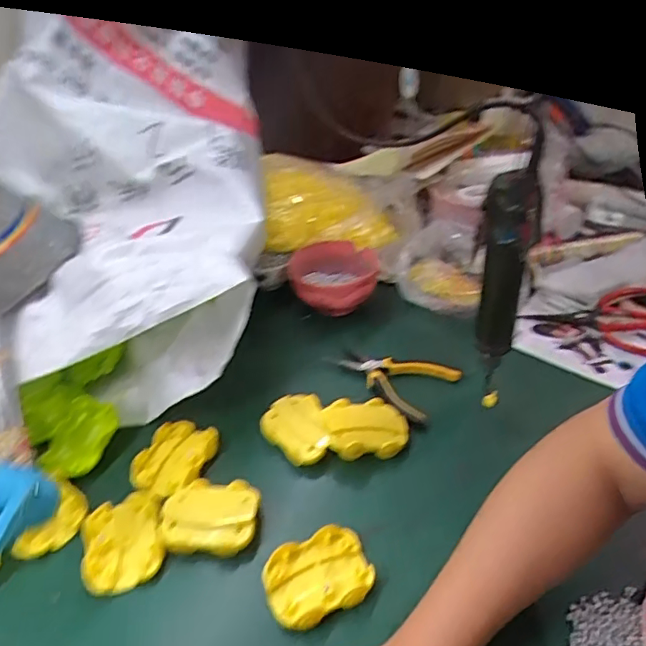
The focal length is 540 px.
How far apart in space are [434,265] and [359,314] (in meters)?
0.14

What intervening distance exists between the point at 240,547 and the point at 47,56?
57.9 centimetres

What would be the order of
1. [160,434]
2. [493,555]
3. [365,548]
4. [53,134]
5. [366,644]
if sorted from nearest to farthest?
[493,555] < [366,644] < [365,548] < [160,434] < [53,134]

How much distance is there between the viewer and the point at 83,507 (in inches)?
20.31

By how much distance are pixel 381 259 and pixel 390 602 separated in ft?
1.62

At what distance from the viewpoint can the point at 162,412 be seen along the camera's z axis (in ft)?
1.94

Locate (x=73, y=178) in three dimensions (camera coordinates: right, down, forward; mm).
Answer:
(-324, -188, 708)

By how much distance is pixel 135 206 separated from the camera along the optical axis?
2.267 ft

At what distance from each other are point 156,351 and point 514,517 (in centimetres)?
43.2

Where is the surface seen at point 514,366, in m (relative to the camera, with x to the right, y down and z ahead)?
(0.223, 0.050, 0.632)

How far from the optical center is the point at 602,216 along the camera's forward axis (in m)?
0.95

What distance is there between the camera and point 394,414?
58.2 centimetres

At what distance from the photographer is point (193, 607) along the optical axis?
0.45 meters

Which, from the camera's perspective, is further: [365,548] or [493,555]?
[365,548]

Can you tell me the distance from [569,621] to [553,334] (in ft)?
1.21

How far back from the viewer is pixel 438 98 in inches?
48.56

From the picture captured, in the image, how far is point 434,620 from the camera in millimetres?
375

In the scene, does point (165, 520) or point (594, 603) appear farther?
point (165, 520)

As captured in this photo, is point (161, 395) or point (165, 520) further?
point (161, 395)

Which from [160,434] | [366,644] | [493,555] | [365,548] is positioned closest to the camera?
[493,555]

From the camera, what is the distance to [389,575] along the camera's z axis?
0.46 m

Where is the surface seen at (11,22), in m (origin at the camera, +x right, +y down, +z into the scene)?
(-0.351, -0.338, 0.613)

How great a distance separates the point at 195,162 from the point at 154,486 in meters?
0.38
